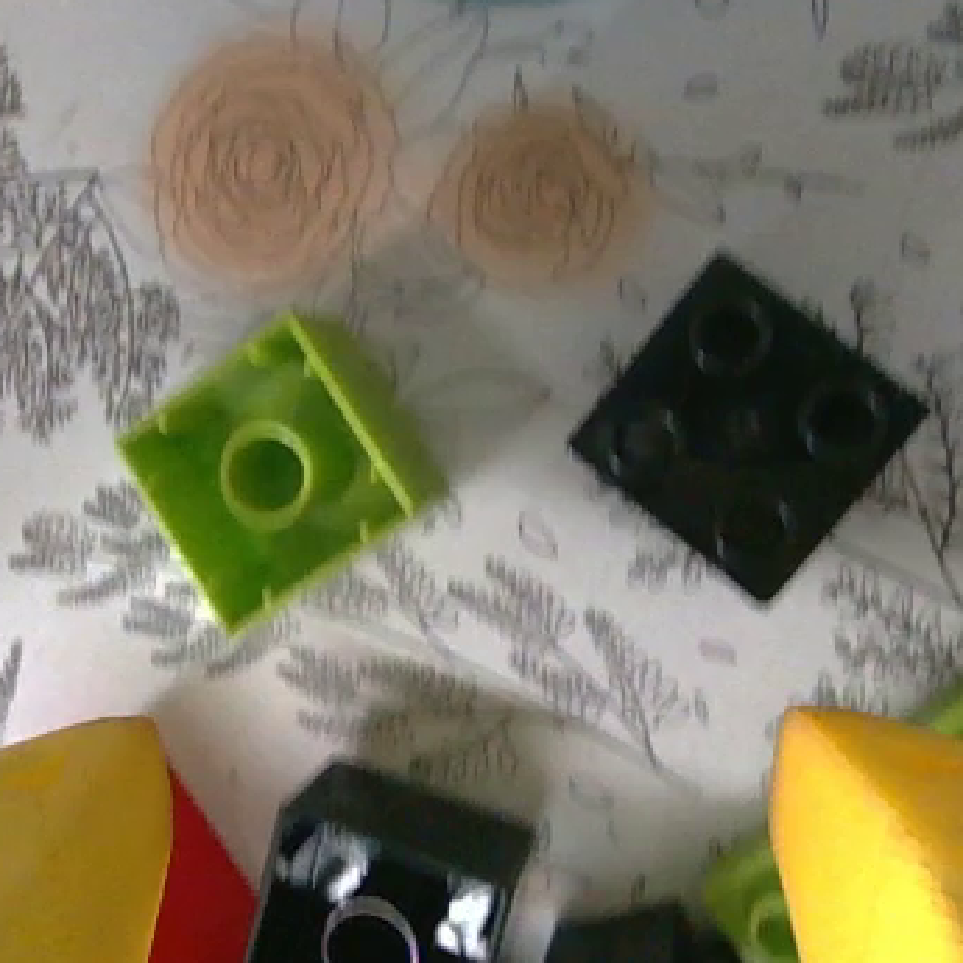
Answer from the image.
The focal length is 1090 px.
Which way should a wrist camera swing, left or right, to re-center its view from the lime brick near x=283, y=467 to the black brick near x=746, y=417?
right
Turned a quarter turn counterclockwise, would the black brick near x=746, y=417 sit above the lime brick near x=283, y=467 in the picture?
yes
